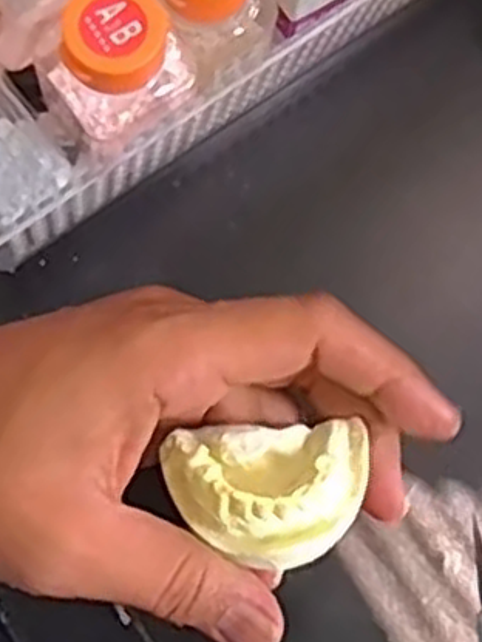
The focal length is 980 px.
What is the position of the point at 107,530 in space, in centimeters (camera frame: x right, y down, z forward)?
(-3.5, 5.4, 26.7)

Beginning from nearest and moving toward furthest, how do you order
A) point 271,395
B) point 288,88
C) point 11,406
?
point 11,406 → point 271,395 → point 288,88

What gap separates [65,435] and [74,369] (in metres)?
0.018

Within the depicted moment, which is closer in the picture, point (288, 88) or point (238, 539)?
point (238, 539)

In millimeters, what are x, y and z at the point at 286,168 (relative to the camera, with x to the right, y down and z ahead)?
(29, -99, 630)

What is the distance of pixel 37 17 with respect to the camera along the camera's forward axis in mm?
293

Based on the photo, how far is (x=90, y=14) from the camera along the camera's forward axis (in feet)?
0.869

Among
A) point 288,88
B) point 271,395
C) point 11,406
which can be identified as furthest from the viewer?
point 288,88

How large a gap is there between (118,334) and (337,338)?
2.38 inches

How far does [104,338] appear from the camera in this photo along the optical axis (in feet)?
0.894

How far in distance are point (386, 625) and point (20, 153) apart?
19.3 cm

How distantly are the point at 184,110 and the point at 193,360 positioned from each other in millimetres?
86

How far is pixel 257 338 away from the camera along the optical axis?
27.2 cm

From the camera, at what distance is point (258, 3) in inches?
12.93

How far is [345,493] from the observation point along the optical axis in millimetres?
288

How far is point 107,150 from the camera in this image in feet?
0.987

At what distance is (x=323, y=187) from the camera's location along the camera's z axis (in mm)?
636

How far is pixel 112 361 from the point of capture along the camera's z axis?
10.57 inches

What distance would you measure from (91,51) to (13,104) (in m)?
0.065

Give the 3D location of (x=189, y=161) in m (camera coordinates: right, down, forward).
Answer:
(-0.020, -0.061, 0.370)

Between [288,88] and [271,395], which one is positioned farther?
[288,88]
